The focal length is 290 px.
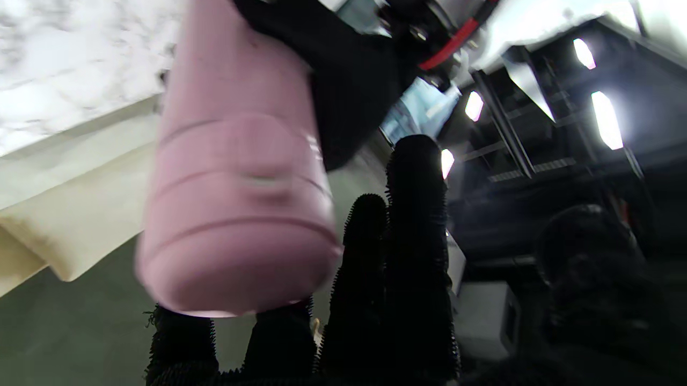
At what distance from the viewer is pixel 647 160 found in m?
2.609

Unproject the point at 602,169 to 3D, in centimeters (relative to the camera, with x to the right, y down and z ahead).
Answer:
(268.7, -27.6, 291.3)

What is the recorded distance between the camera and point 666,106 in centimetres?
240.4

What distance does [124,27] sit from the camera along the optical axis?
0.993ft

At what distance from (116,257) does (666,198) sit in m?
3.879

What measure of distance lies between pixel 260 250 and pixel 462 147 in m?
4.618

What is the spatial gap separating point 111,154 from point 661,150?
384.6cm

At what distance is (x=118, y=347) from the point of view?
49.0 cm

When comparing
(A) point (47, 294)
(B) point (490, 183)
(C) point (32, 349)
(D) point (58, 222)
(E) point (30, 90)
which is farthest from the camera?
(B) point (490, 183)

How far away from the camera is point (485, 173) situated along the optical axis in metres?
3.960

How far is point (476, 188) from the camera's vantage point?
12.822 feet

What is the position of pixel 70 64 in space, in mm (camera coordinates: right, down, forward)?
(-271, -136, 294)

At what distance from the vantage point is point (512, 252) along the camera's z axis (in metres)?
3.008

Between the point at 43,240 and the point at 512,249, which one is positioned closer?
the point at 43,240

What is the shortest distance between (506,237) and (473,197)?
795 mm

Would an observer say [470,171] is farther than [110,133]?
Yes

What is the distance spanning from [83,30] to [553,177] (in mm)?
4060

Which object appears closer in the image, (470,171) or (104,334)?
(104,334)

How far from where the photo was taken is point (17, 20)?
0.700 feet

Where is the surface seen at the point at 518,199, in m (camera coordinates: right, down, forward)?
(2.145, 0.031, 3.427)

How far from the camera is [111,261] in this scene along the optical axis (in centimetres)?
53.1

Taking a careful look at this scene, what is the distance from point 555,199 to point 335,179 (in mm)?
3176

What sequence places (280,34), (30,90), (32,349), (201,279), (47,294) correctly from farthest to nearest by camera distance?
(47,294), (32,349), (30,90), (280,34), (201,279)
